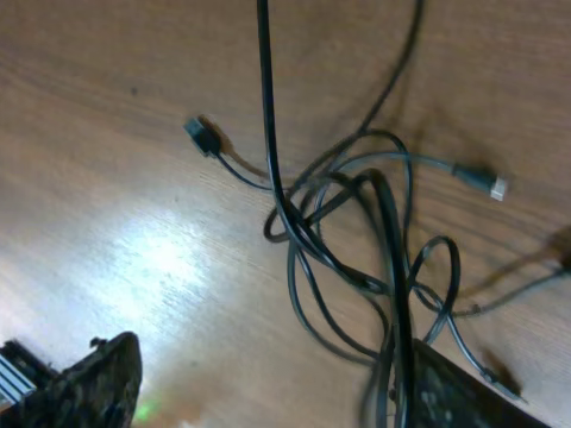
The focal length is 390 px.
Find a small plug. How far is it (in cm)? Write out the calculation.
Pixel: (481, 177)
Endpoints: (456, 164), (505, 191)
Size in pixels = sqrt((505 - 456)^2 + (191 - 164)^2) = 56 px
True size ≈ 2.7 cm
Depth = focal length * true size / size in pixels = 390 * 2.7 / 56 = 18.8 cm
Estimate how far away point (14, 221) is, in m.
0.432
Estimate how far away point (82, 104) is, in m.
0.340
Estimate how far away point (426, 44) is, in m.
0.201
